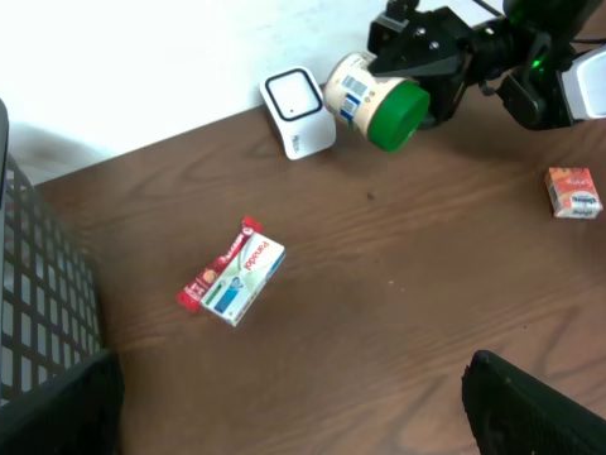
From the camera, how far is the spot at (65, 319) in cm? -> 38.9 centimeters.
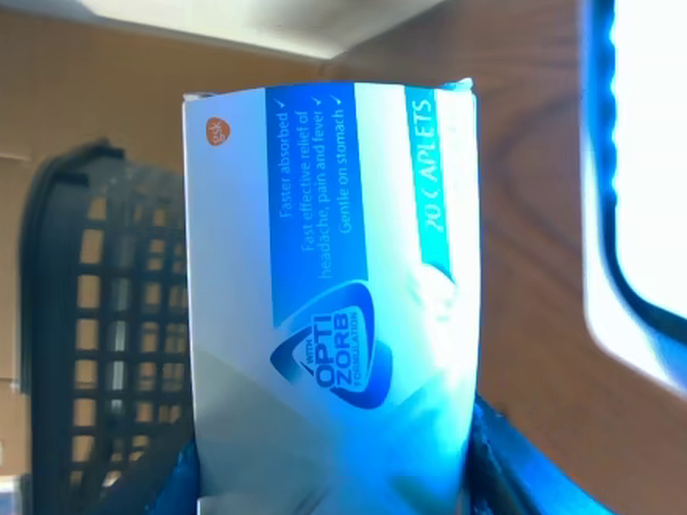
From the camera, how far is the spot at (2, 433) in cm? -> 87.7 centimeters.
